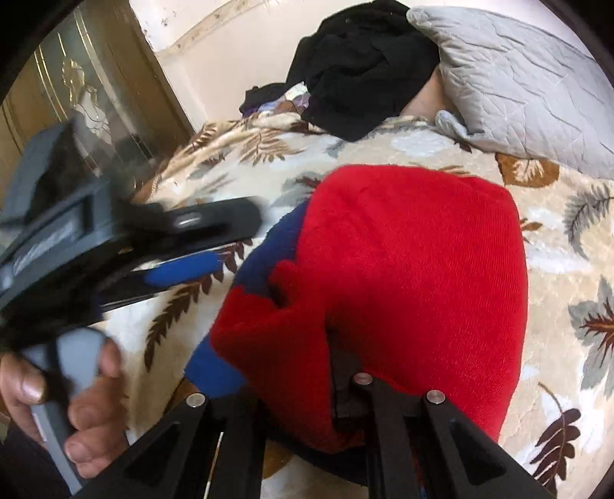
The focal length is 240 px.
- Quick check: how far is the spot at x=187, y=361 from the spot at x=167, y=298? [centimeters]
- 9.6 cm
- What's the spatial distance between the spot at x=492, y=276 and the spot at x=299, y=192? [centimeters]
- 25.3 cm
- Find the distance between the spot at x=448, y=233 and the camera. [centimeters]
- 13.6 cm
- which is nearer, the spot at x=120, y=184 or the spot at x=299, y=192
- the spot at x=299, y=192
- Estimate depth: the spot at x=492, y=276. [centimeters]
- 11.4 cm
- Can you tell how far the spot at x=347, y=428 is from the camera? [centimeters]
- 7.0 cm
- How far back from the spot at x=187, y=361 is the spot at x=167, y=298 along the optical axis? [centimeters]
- 5.5 cm
